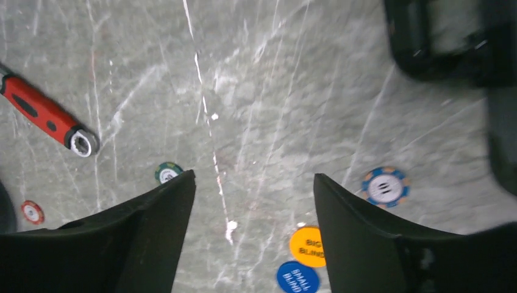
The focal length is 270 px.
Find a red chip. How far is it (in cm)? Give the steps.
Pixel: (32, 212)
Edges: (24, 202), (41, 223)
Span in the image = sqrt((41 - 24)**2 + (223 - 202)**2) = 27 px
Physical span ~ 4.0 cm
Distance = focal length * physical span / span in the image = 270 * 4.0 / 27 = 40.0 cm
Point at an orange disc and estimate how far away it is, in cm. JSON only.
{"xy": [306, 245], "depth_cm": 28.0}
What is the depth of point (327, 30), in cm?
21.6
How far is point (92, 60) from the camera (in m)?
0.28
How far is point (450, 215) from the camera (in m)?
0.23
